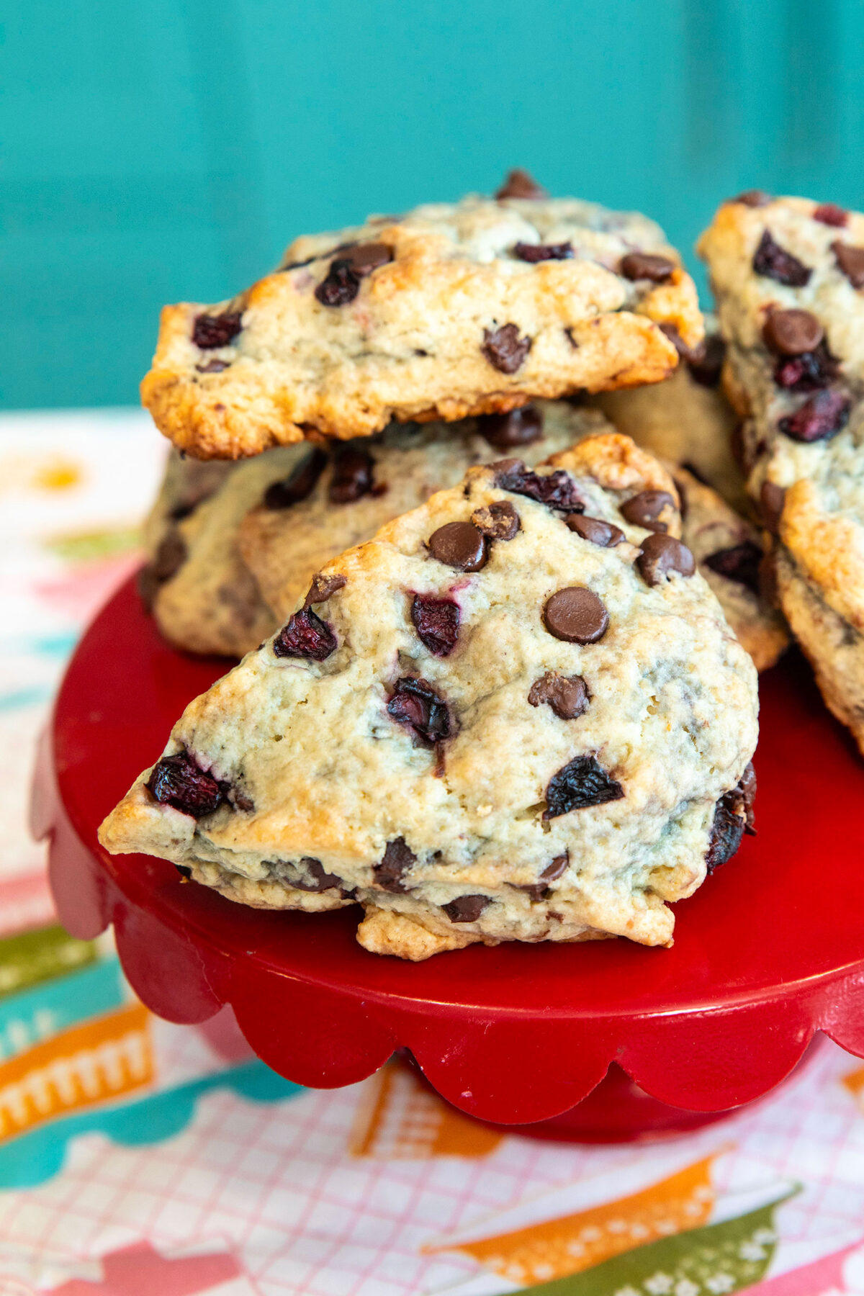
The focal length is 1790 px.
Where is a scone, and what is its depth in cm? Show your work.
Position in the image: (478, 725)
Endpoints: (110, 849), (727, 626)
Span in pixels = √((727 − 110)² + (849 − 626)²) = 656 px
Physical span ≈ 9.5 cm
Depth = focal length × physical span / span in pixels = 1790 × 9.5 / 656 = 25.9 cm
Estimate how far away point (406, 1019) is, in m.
0.252
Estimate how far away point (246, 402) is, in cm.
28.6
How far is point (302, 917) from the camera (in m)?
0.269
